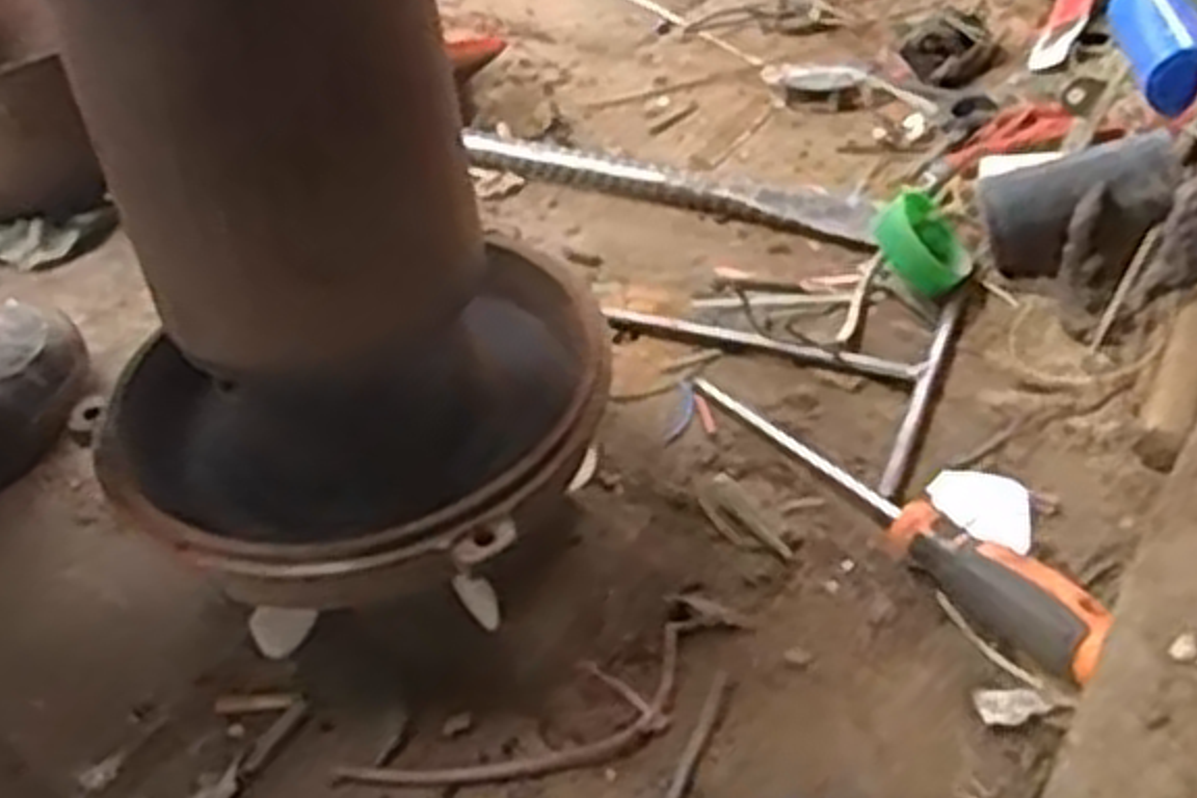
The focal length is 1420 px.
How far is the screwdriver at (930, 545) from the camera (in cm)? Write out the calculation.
Edges: (695, 389), (1110, 627)
True size across the view ~ 20.9 cm
Size in pixels = sqrt((1110 - 695)**2 + (627 - 389)**2) = 478 px
Depth = focal length * true size / size in pixels = 1420 * 20.9 / 478 = 62.1 cm
